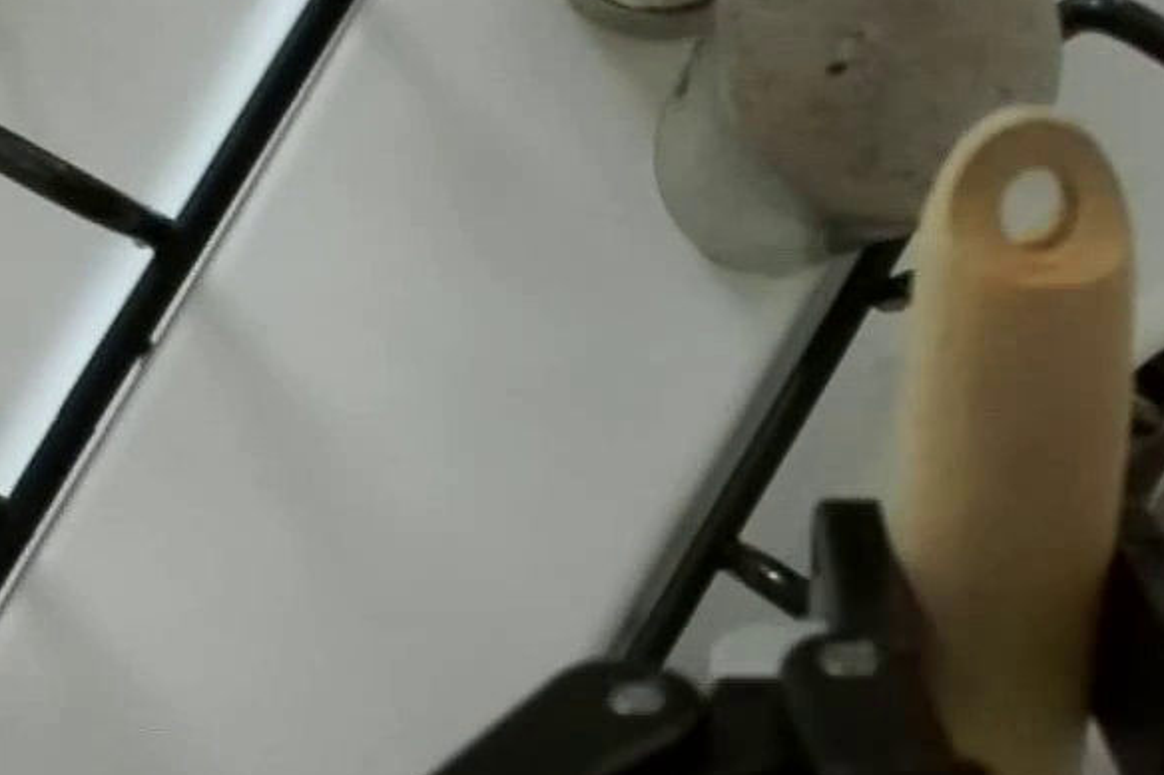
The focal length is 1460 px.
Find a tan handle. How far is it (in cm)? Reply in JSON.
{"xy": [1021, 303], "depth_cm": 13.5}
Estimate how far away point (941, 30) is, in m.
0.181
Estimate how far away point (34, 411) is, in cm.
26.4
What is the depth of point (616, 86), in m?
0.265
